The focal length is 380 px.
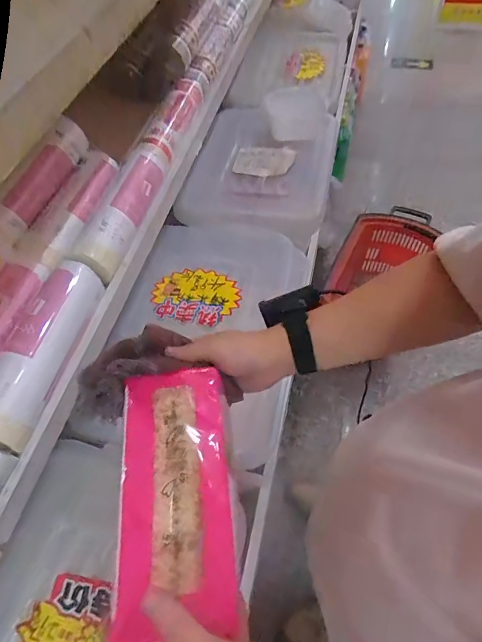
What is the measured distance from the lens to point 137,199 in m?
0.597

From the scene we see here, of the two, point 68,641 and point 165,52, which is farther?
point 165,52

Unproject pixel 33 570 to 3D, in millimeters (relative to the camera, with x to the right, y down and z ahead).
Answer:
(-272, 326, 499)

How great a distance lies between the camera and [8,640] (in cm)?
46.8

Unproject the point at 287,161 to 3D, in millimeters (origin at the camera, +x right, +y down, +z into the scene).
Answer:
(100, -348, 830)

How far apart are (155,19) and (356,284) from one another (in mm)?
1265

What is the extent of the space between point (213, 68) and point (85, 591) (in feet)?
3.078

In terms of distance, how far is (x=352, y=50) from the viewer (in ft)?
4.041

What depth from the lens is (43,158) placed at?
1.839ft

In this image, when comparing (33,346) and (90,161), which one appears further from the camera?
(90,161)

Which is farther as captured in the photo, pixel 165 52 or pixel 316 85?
pixel 316 85

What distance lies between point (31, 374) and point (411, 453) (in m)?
0.403

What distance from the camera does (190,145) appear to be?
28.78 inches

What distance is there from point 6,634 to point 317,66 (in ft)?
4.468

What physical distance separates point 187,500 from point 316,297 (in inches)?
9.70

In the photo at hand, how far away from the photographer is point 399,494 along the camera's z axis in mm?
272

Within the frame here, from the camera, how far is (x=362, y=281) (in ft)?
5.541

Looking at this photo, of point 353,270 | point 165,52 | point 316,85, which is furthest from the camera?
point 353,270

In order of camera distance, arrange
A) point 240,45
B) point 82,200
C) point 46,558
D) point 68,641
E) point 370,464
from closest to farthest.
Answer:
point 370,464, point 68,641, point 46,558, point 82,200, point 240,45

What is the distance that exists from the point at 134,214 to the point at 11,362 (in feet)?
0.914

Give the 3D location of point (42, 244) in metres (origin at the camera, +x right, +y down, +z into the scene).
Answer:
(-0.276, -0.107, 0.532)

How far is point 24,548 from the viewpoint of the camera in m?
0.504

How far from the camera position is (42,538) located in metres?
0.509
